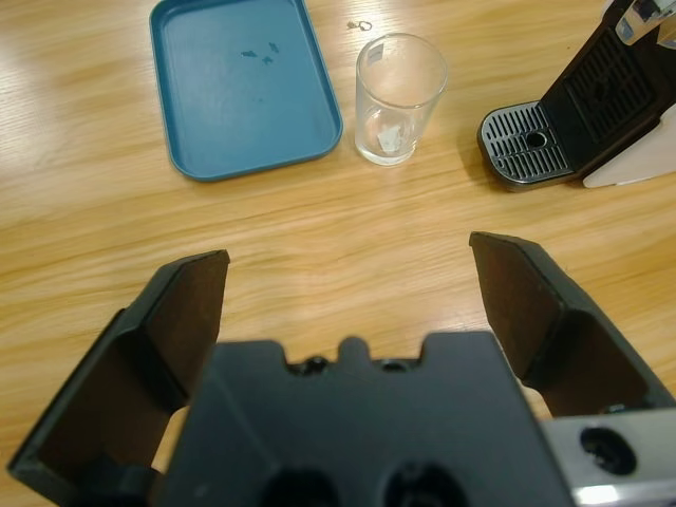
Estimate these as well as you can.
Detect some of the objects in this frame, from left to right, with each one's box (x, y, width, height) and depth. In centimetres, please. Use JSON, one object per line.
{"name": "blue tray", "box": [150, 0, 192, 181], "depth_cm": 33.0}
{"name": "clear glass cup", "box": [355, 33, 93, 133], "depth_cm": 27.7}
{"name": "black coffee machine", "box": [478, 0, 198, 190], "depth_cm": 24.8}

